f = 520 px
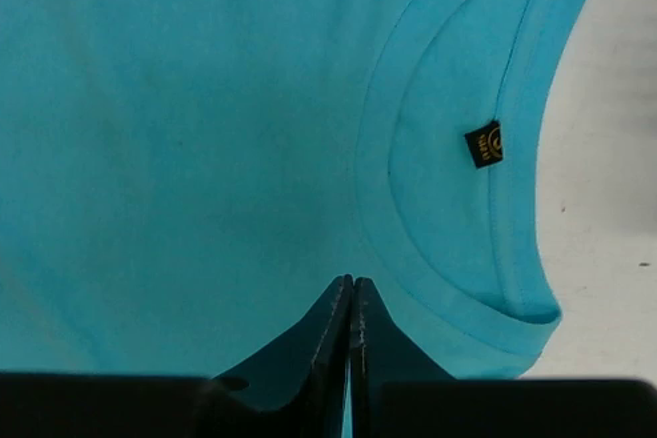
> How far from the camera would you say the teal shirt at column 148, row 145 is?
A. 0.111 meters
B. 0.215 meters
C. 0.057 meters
B.
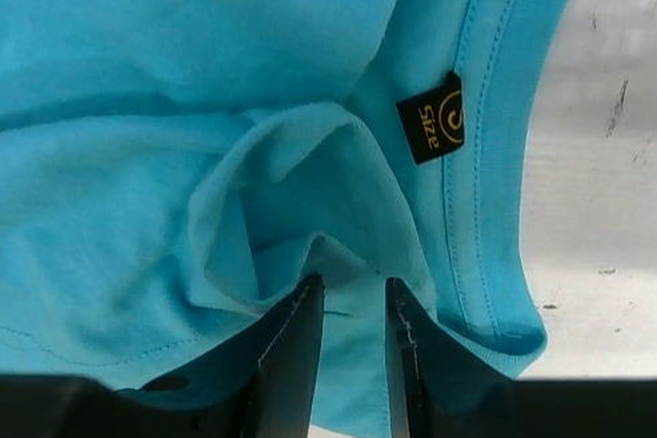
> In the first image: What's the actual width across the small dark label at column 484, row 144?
0.014 meters
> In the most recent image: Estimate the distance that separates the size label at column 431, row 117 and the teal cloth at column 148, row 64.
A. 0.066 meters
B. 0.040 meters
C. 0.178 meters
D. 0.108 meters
A.
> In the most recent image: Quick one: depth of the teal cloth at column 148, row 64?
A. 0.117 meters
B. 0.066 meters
A.
